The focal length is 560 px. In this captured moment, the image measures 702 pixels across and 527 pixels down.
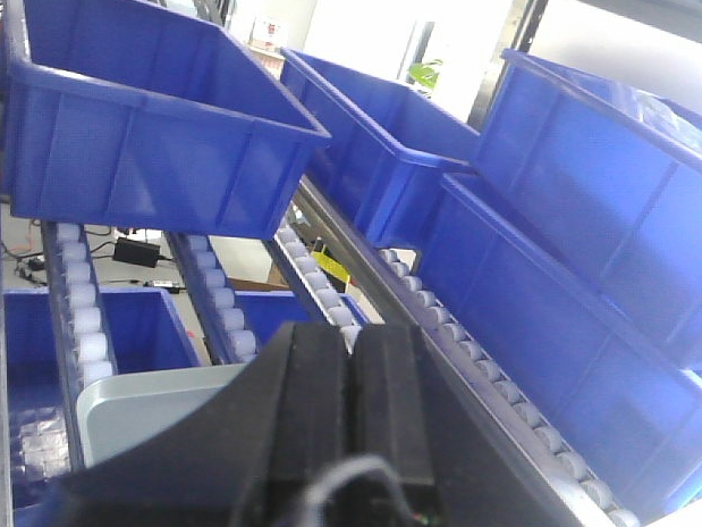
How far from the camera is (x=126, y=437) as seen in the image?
44.7cm

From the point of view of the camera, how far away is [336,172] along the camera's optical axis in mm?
976

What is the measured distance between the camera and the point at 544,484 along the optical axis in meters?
0.62

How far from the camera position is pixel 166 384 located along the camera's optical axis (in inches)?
17.98

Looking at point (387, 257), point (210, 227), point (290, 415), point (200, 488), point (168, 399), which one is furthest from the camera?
point (387, 257)

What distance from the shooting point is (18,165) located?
57.3 cm

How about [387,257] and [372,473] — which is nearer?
[372,473]

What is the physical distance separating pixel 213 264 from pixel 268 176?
13.4 cm

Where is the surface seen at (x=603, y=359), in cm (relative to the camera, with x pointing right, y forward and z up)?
(28.1, 64.2, -10.6)

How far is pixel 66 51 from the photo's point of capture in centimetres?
92.1

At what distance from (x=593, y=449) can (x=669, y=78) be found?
644 mm

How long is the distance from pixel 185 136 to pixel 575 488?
0.57 meters

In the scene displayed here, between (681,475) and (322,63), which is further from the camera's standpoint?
(322,63)

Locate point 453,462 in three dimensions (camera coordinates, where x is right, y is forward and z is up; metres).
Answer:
(0.014, 0.078, -0.027)

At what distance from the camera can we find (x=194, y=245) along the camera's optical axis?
0.73 meters

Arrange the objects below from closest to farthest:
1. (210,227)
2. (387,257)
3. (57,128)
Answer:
(57,128) < (210,227) < (387,257)

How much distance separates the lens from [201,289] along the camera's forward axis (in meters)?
0.69

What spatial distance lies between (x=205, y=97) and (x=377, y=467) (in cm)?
104.8

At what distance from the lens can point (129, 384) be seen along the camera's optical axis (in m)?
0.45

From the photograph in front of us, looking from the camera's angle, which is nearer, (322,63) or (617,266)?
(617,266)

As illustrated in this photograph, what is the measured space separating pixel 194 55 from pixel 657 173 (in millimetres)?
774

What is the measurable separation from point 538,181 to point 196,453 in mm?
744

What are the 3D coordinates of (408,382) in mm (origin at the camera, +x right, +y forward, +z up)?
(10, 97, -20)
